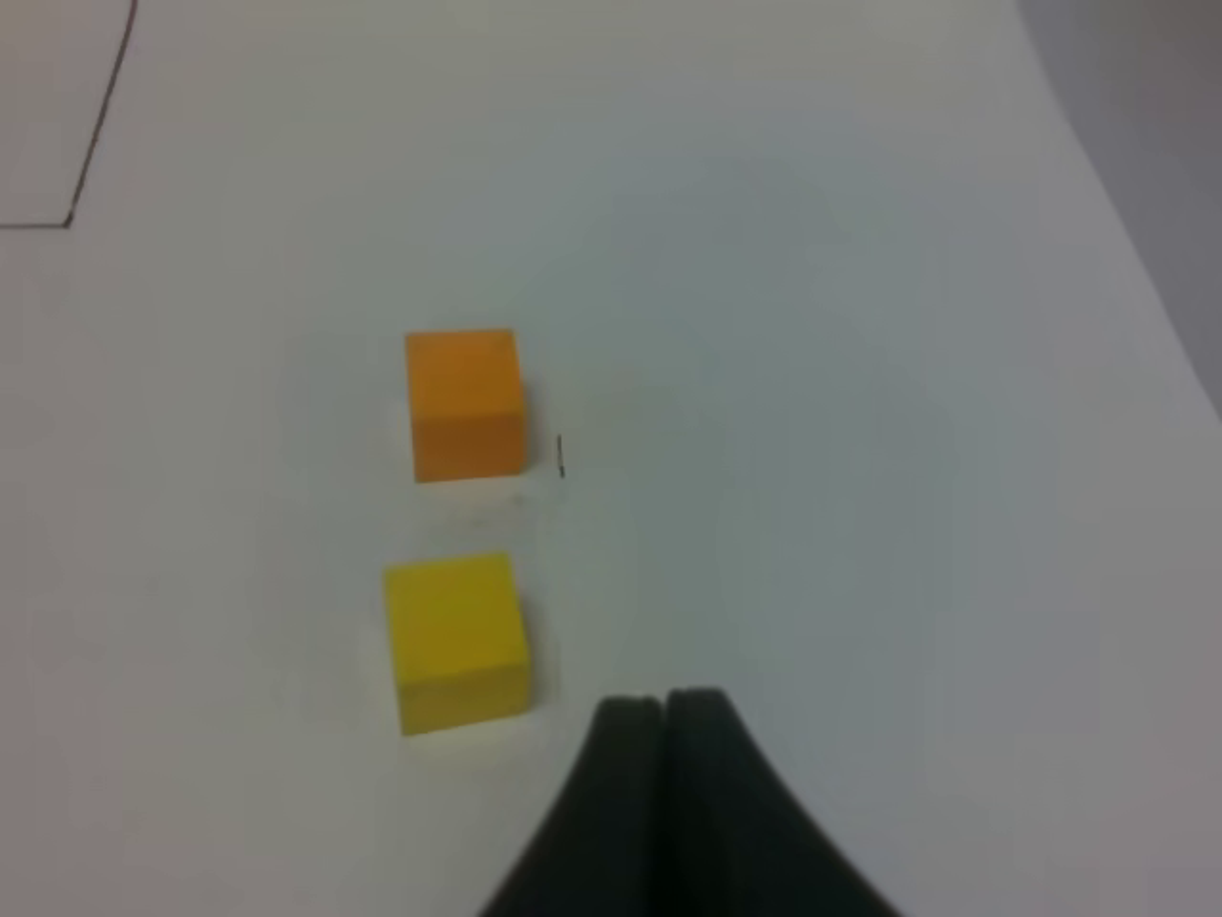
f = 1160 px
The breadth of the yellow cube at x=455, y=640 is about 0.041 metres.
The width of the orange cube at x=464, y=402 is 0.041 metres.
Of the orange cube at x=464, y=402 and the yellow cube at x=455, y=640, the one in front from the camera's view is the yellow cube.
